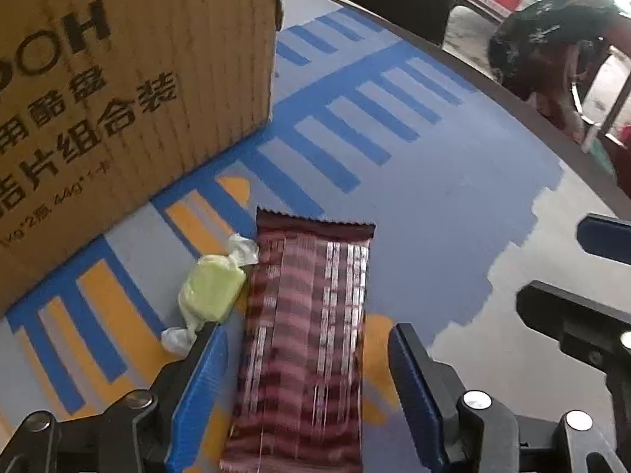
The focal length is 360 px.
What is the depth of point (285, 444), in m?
0.10
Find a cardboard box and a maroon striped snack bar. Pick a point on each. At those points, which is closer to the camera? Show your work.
Cardboard box: pixel (58, 14), depth ~ 5.9 cm
Maroon striped snack bar: pixel (298, 404), depth ~ 11.0 cm
Depths: 5.9 < 11.0
Closer: cardboard box
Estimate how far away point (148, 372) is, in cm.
11.7
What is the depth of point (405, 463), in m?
0.11
